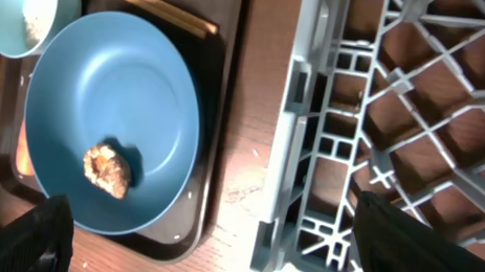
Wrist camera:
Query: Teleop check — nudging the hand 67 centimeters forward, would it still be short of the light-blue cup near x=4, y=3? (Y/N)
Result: N
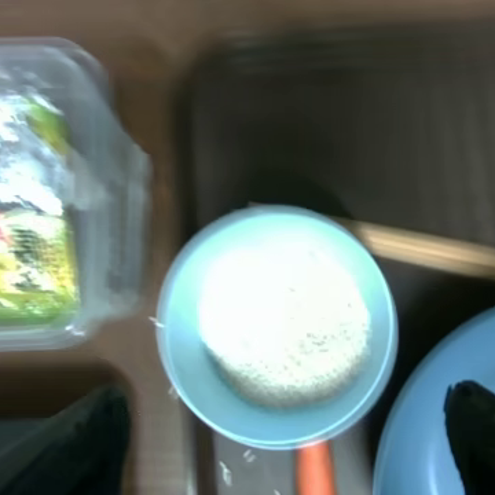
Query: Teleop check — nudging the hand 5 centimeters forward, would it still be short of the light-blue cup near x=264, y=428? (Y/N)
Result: Y
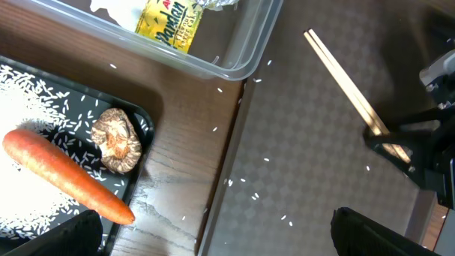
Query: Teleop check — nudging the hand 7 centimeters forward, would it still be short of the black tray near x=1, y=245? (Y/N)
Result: Y
